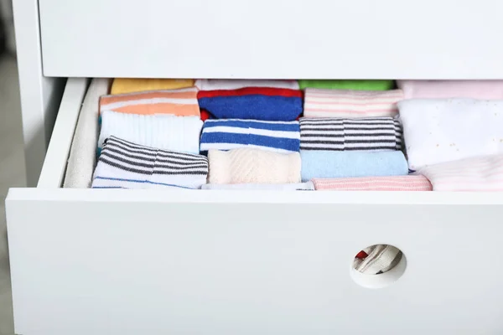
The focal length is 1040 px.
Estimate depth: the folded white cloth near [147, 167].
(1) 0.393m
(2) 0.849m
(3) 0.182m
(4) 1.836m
2
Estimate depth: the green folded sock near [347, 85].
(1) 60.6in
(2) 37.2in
2
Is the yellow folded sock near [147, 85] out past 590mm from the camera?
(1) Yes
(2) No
1
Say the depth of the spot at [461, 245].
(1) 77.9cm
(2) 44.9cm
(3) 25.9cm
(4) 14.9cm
1
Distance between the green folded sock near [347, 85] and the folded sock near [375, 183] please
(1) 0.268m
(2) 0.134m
2
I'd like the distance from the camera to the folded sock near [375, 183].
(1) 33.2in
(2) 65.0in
1
